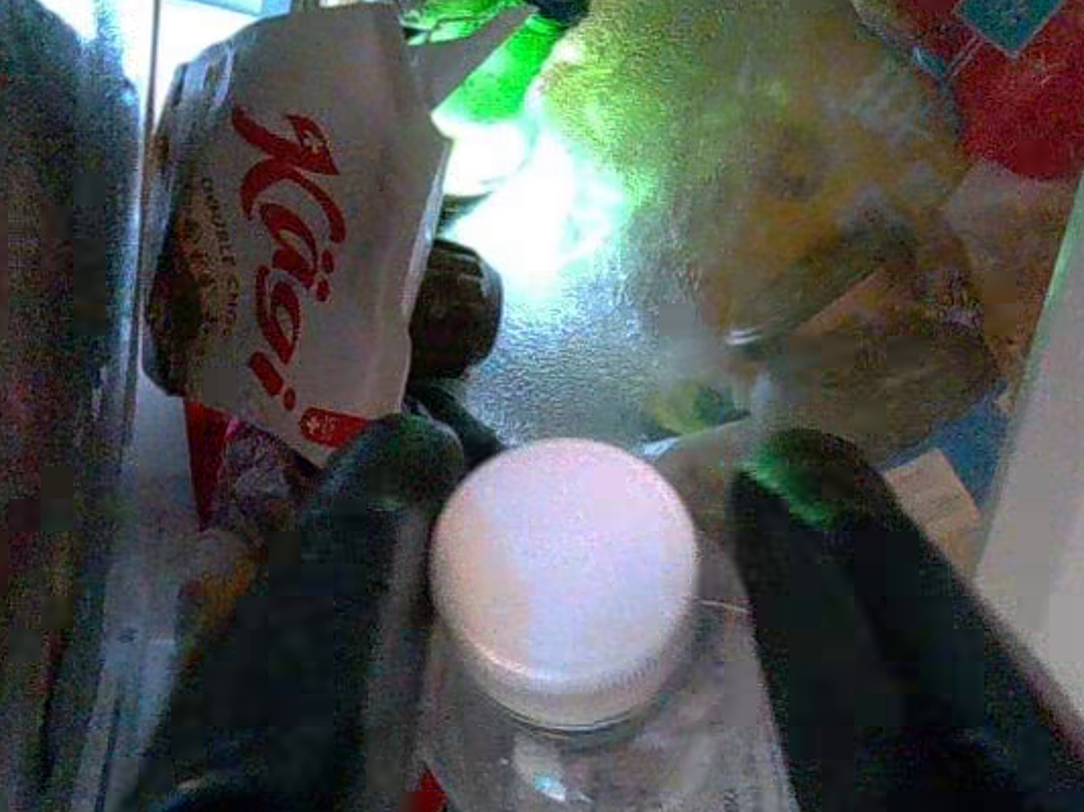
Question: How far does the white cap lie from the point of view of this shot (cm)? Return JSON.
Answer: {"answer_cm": 8.7}

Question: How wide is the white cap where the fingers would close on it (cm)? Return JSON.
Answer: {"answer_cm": 2.7}

